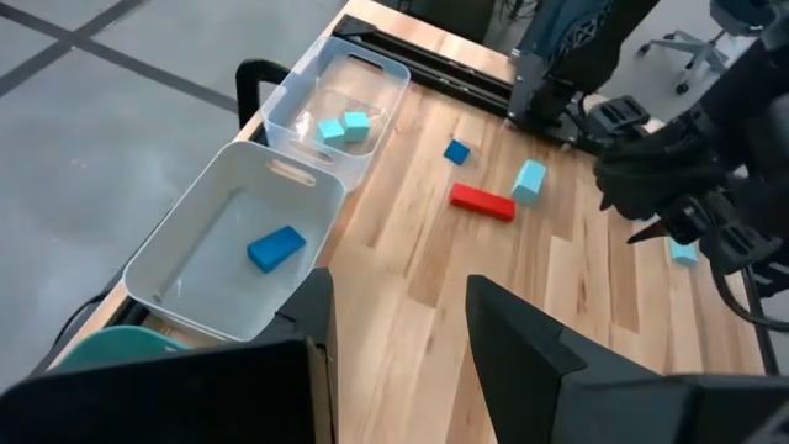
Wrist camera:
Someone behind the camera has a finger on the blue block located at (269, 250). Should I tell them to slide it left or right to reach the red block located at (470, 197)?
(A) left
(B) right
(B)
Which way, right or left in the image, would the blue block located at (269, 250) be shoved if the red block located at (470, 197) were pushed straight into it?
(A) left
(B) right
(A)
Suppose the picture is drawn on a screen starting at its bottom row. Which shows up first, the teal block located at (358, 122) or the blue block located at (269, 250)?
(A) the teal block
(B) the blue block
(B)
